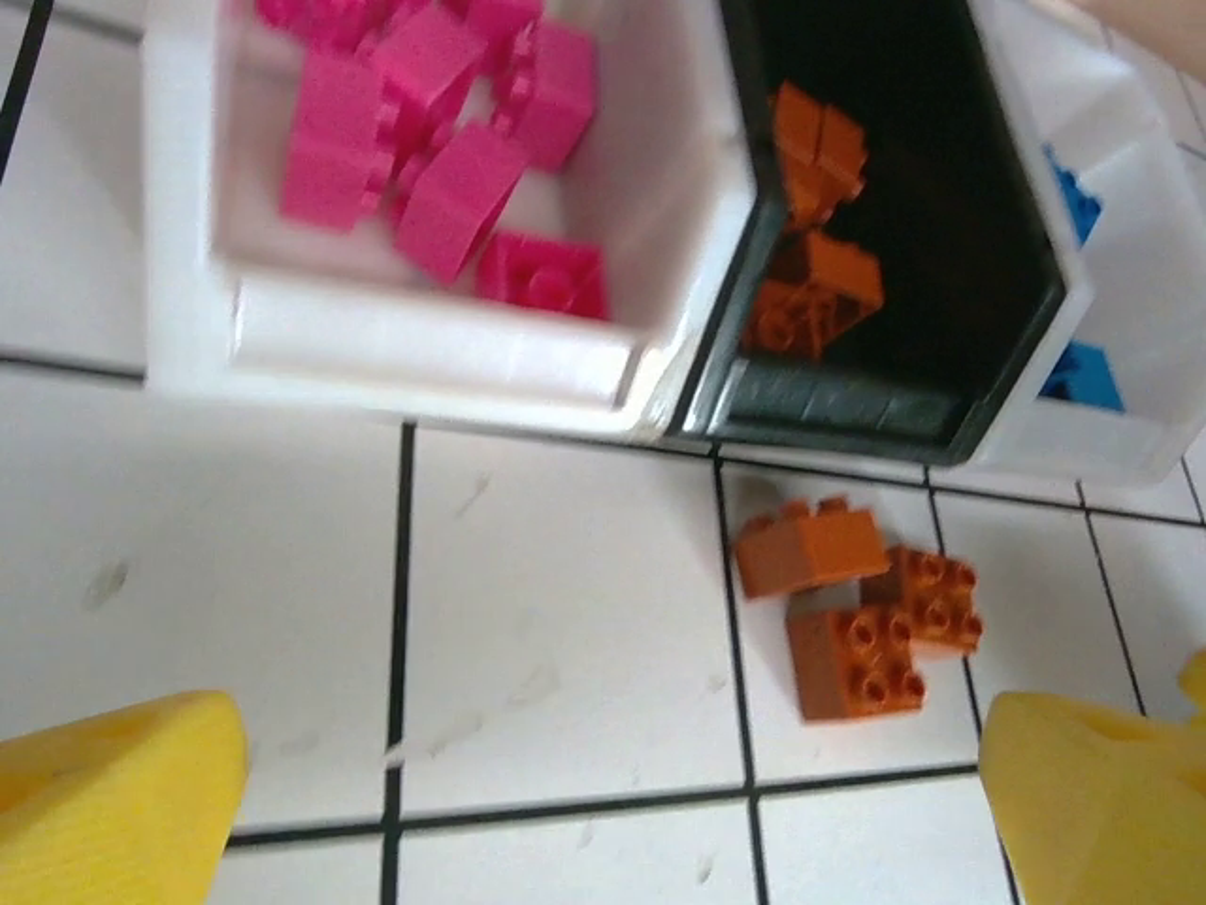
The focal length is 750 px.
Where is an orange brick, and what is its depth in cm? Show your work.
Location: (852, 658)
Edges: (793, 664), (909, 648)
Apparent span = √((909 - 793)² + (664 - 648)²) = 117 px
True span ≈ 3.6 cm
Distance from the camera = focal length × true span / apparent span = 750 × 3.6 / 117 = 23.1 cm
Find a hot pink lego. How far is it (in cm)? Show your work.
Location: (547, 93)
Edges: (503, 75), (595, 114)
Apparent span = √((595 - 503)² + (114 - 75)²) = 100 px
True span ≈ 3.1 cm
Distance from the camera = focal length × true span / apparent span = 750 × 3.1 / 100 = 23.2 cm
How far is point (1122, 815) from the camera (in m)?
0.070
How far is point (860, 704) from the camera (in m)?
0.210
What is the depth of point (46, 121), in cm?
18.4
